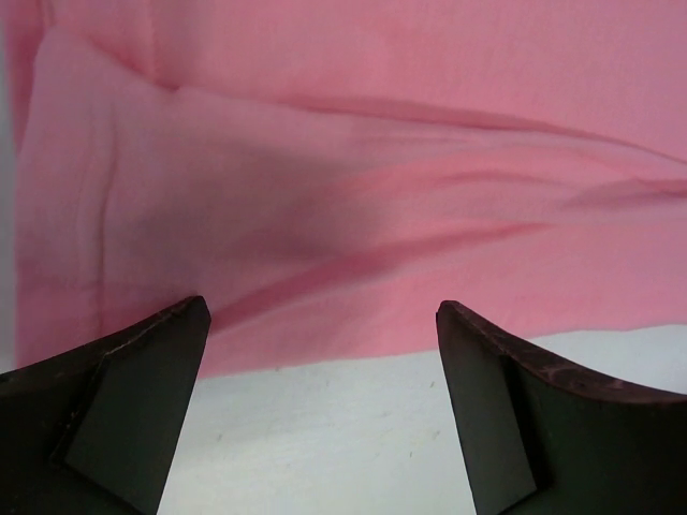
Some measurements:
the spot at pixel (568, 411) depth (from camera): 6.6 centimeters
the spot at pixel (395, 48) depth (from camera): 14.2 centimeters
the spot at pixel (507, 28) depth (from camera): 15.4 centimeters
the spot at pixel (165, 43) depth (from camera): 11.7 centimeters
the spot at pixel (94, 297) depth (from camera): 14.1 centimeters
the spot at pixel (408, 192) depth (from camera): 16.9 centimeters
